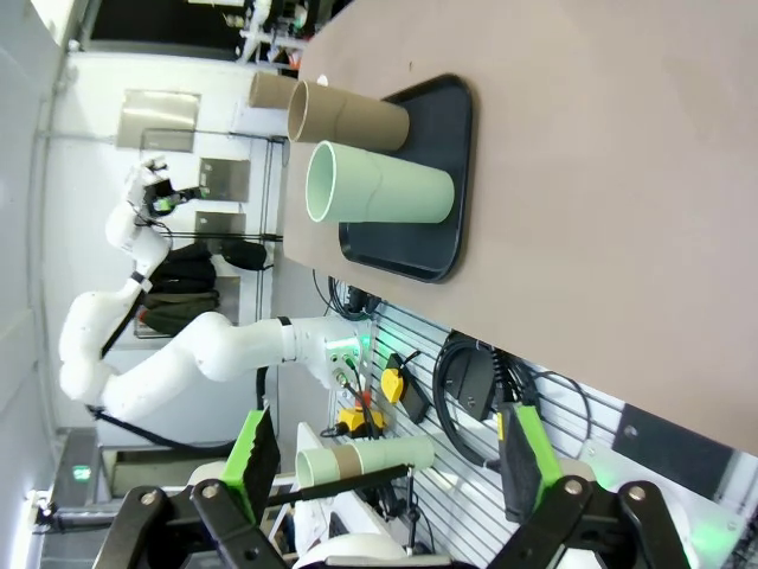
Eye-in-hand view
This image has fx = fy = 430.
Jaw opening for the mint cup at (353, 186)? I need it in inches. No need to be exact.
3 inches.

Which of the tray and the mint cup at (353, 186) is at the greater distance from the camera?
The tray.

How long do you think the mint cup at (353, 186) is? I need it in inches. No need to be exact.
7 inches.

